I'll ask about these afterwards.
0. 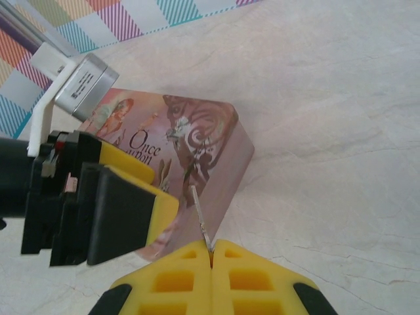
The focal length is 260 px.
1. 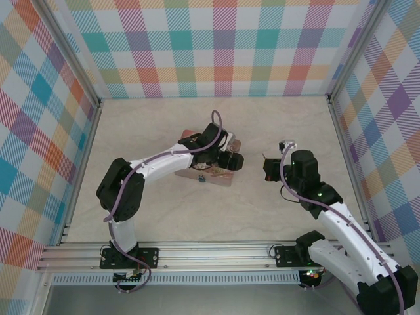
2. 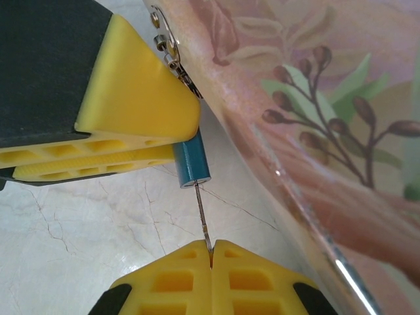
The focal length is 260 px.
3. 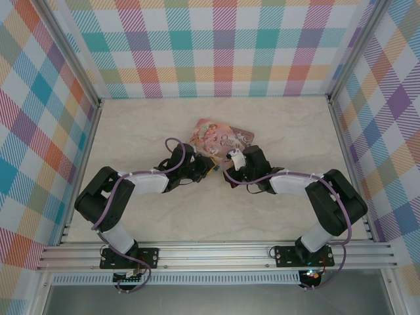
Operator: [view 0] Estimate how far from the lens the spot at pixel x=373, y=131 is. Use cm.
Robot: 28
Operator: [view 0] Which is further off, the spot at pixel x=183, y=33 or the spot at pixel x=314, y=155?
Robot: spot at pixel x=183, y=33
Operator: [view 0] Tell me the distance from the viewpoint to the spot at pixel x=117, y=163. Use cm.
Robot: 25
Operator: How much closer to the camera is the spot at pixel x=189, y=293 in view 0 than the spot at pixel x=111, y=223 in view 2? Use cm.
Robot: 12
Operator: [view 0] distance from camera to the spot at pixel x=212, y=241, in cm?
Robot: 30
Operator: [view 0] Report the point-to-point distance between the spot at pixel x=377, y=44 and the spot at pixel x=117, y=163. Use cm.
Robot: 36
